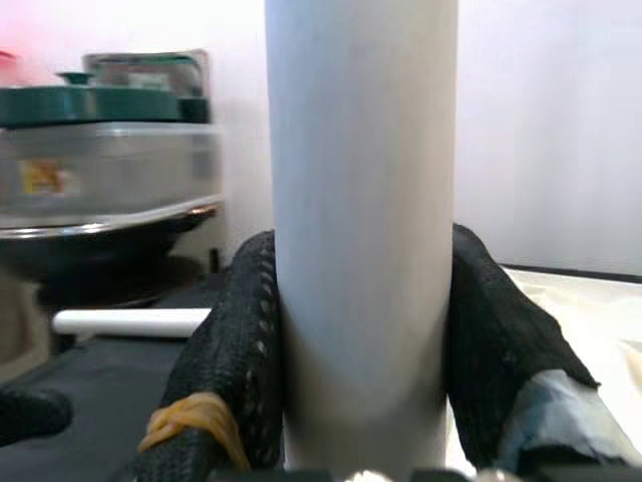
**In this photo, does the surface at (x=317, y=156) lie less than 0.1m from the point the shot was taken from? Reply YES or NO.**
YES

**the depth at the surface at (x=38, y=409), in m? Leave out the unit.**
0.202

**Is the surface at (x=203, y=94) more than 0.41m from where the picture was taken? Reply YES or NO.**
YES

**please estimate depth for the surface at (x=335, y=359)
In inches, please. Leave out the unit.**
2.6

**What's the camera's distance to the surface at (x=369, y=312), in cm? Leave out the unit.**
6.3

